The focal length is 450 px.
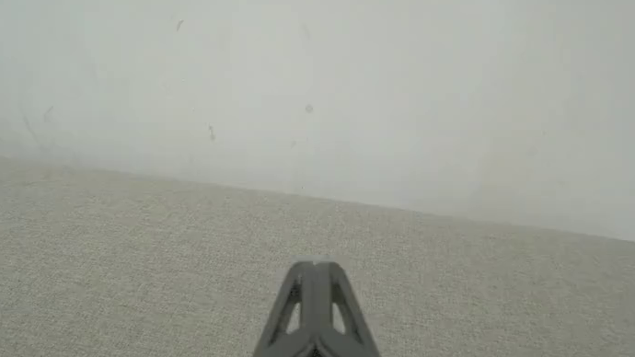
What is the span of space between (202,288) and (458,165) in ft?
1.197

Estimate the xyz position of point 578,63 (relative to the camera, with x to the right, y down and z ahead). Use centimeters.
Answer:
(27.0, -11.8, 47.8)

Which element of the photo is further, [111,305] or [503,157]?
[503,157]

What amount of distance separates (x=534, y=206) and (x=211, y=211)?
1.307ft

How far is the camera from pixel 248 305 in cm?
29.4

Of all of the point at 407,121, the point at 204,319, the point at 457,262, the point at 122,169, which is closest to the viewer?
the point at 204,319

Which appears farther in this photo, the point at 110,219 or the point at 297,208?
the point at 297,208

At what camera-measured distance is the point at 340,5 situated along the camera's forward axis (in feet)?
1.599

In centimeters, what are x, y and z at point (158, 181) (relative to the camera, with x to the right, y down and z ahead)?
(-16.0, 0.4, 45.9)

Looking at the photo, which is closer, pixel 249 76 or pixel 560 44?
pixel 560 44

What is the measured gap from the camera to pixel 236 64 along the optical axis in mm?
537

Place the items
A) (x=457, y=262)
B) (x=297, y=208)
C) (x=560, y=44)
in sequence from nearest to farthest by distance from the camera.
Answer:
(x=457, y=262), (x=297, y=208), (x=560, y=44)

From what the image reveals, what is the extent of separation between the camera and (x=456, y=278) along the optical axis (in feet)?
1.127

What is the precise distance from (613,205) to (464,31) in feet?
0.939

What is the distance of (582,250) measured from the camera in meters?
0.409

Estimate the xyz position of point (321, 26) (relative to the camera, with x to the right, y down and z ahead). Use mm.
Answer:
(4, -162, 501)

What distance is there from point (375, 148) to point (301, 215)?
0.605 feet

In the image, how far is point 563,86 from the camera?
49.0 cm

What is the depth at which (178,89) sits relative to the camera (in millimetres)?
564

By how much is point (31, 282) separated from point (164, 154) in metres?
0.334

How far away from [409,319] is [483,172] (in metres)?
0.310

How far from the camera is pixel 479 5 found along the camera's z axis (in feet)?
1.528

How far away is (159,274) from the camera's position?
31.3 centimetres
